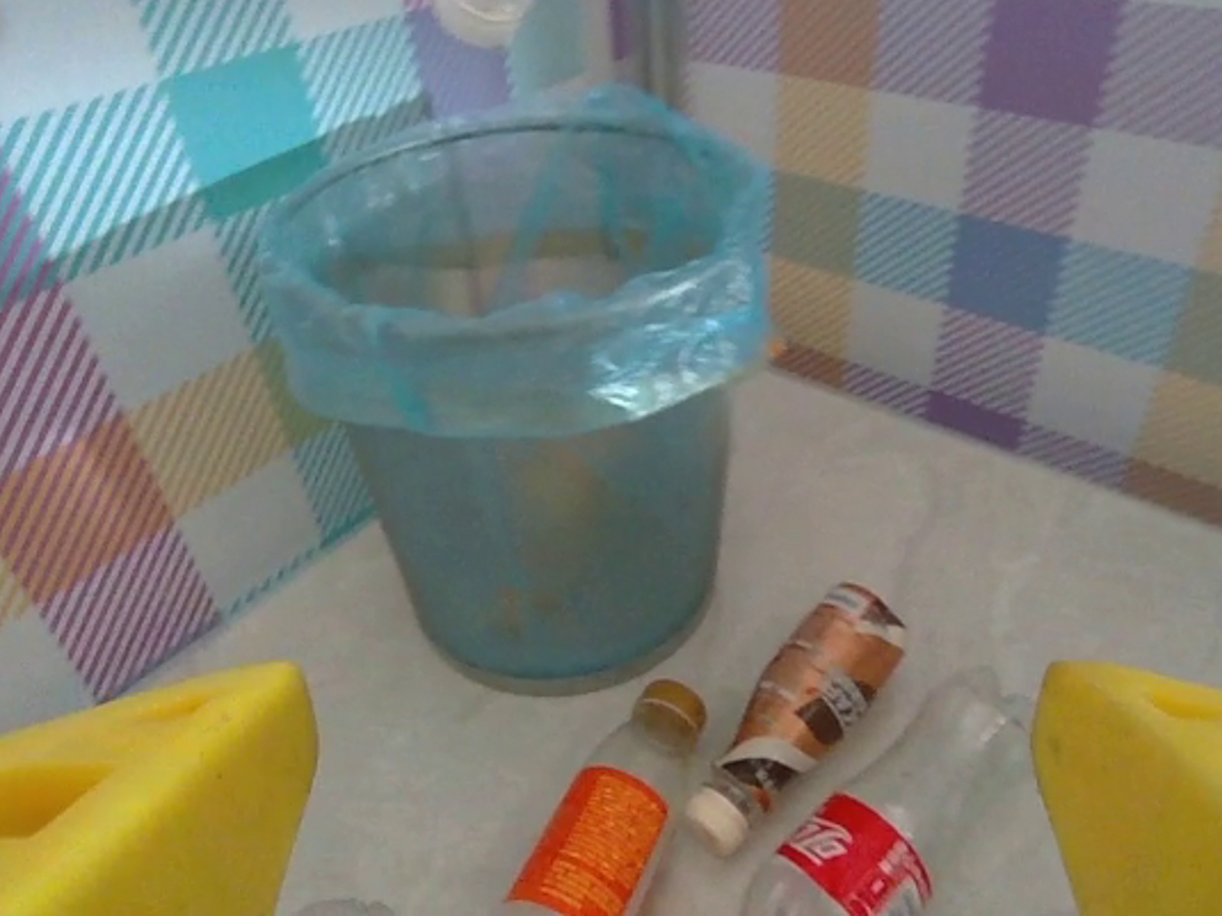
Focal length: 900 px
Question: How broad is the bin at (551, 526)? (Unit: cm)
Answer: 21.0

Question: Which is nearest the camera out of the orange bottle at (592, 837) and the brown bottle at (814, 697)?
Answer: orange bottle

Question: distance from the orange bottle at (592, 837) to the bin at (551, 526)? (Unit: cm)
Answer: 14.9

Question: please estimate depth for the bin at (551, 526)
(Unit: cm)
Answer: 47.0

